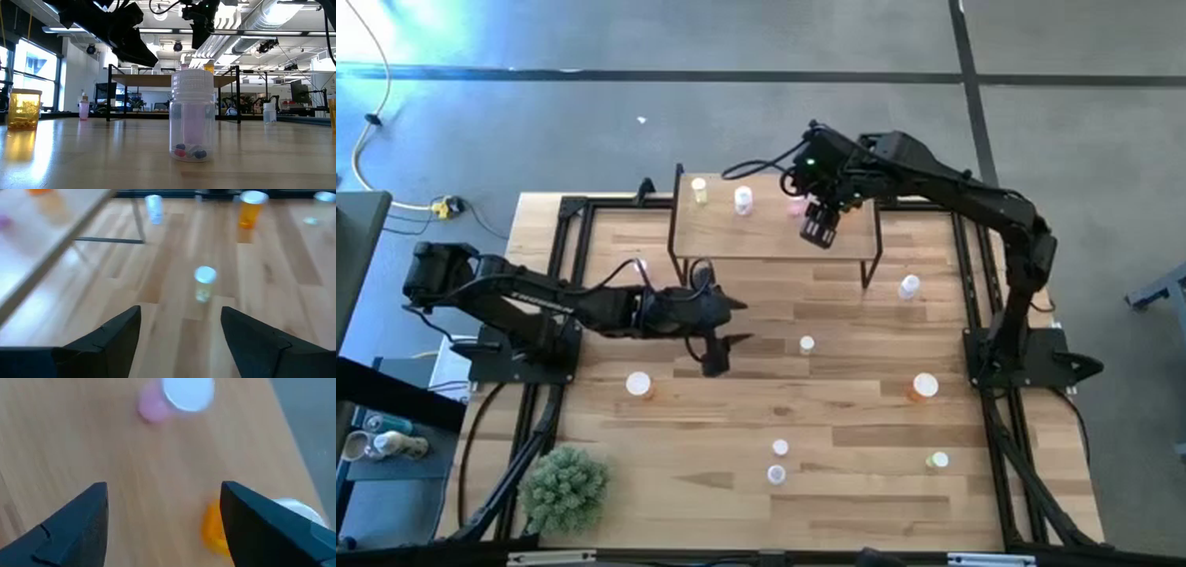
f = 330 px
Looking down the gripper's axis, how far ahead of the tips is the pink bottle at (178, 390)?
=> I'd say 6.3cm.
Where do I need to move, side to side and up and down, to be pointing at the pink bottle at (178, 390)?
=> 0.8cm right and 2.1cm up should do it.
